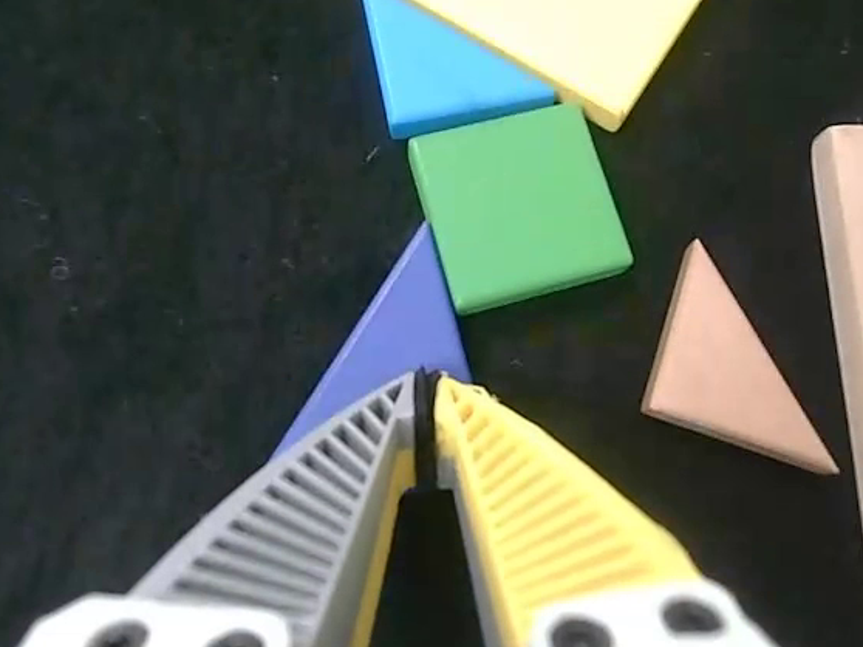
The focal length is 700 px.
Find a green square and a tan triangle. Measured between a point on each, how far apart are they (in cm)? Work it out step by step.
Green square: pixel (512, 189), depth ≈ 13.5 cm
Tan triangle: pixel (718, 386), depth ≈ 12.7 cm
Offset across the image ≈ 5.1 cm
Depth offset = 13.5 - 12.7 = 0.8 cm
Distance = √(offset across the image² + depth offset²) = √(5.1² + 0.8²) = 5.2 cm
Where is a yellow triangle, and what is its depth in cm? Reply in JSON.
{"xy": [588, 3], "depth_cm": 14.8}
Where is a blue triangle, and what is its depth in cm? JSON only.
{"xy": [405, 332], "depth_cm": 12.6}
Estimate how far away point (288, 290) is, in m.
0.137
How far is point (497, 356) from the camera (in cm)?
13.5
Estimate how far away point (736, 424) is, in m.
0.125
